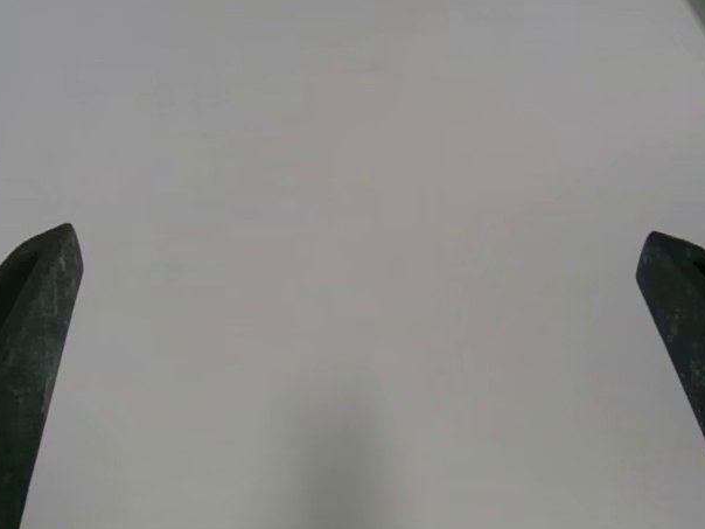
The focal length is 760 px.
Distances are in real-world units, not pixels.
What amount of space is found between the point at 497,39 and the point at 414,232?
0.347ft

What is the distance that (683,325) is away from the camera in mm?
111

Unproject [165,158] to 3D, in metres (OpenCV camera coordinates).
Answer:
(-0.075, -0.042, 0.296)

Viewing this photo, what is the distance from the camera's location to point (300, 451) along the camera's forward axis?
0.226 meters

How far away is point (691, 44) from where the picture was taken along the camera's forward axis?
0.311m

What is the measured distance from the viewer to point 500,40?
0.321 meters

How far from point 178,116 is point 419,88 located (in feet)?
0.327

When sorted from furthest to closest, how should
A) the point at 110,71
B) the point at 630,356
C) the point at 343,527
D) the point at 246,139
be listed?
the point at 110,71, the point at 246,139, the point at 630,356, the point at 343,527

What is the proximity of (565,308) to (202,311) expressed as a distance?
0.120 metres

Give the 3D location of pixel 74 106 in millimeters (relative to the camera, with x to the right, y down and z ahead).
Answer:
(-120, -68, 316)

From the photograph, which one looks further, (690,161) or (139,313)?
(690,161)

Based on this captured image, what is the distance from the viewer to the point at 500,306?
250mm

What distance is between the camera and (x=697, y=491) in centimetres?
21.4

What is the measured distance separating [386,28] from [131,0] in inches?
4.92

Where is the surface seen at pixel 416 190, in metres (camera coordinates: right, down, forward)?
(0.023, -0.027, 0.278)

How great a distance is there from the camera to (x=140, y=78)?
1.059 feet

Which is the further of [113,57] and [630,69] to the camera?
[113,57]

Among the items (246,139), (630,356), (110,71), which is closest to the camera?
(630,356)

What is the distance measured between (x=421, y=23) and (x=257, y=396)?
0.602 feet

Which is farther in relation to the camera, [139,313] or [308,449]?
[139,313]

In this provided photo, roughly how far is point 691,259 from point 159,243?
7.88 inches

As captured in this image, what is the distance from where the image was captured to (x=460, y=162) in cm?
28.5

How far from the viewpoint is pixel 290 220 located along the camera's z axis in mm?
275
